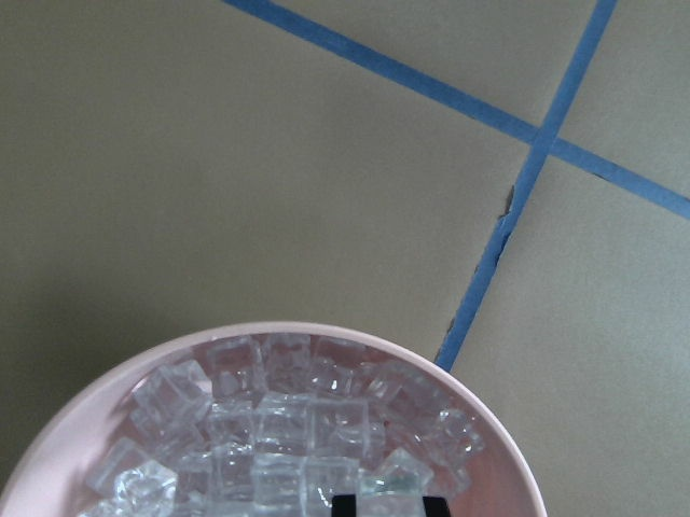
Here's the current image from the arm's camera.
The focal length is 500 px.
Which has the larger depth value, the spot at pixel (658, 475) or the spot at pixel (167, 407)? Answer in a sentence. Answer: Of the spot at pixel (658, 475) and the spot at pixel (167, 407), the one sitting further away is the spot at pixel (658, 475).
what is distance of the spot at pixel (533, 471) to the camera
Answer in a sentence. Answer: The spot at pixel (533, 471) is at a depth of 29 centimeters.
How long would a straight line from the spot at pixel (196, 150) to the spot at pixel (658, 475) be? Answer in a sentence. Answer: Between the spot at pixel (196, 150) and the spot at pixel (658, 475), the distance is 32 centimeters.
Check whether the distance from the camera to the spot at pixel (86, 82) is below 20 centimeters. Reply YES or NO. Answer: NO
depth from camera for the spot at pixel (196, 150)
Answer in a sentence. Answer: The spot at pixel (196, 150) has a depth from the camera of 26 centimeters.
